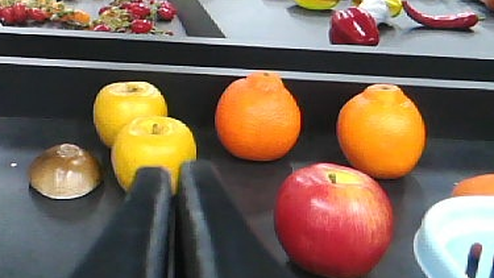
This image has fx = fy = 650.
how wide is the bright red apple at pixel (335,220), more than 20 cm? No
